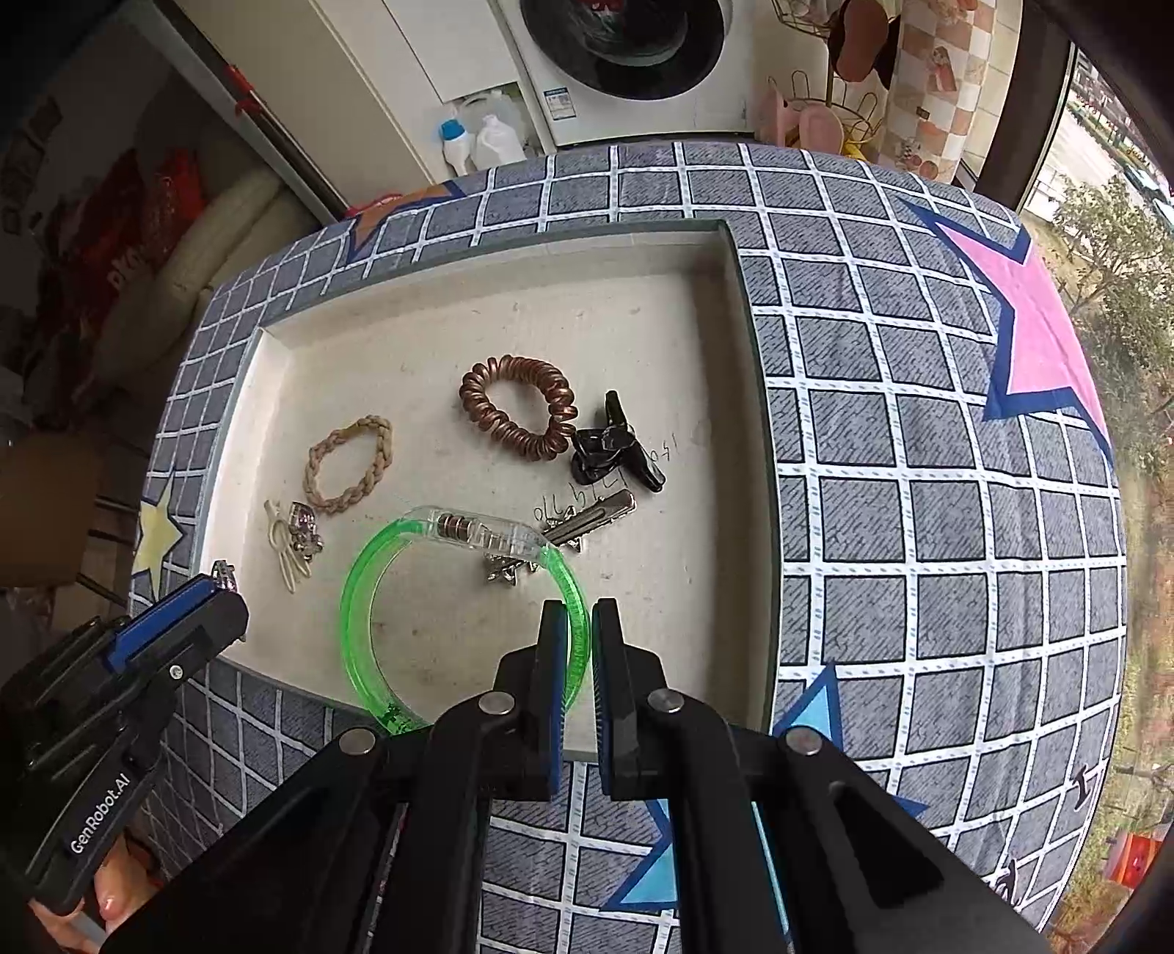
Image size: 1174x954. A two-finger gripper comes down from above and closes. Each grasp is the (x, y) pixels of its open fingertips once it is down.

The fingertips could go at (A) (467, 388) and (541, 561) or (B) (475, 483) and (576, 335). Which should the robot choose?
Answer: B

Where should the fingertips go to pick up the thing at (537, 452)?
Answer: [[503, 346], [589, 506]]

